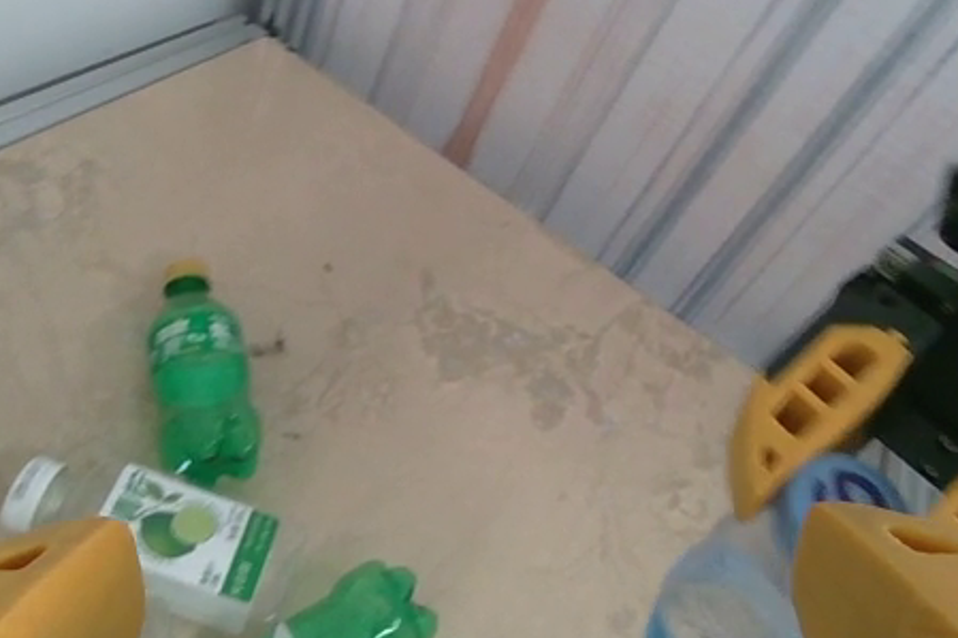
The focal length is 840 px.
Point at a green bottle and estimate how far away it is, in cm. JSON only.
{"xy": [197, 353], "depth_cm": 51.3}
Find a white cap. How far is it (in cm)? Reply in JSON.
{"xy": [13, 515], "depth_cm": 43.5}
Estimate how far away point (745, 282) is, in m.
0.833
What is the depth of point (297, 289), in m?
0.660
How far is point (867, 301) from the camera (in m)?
0.243
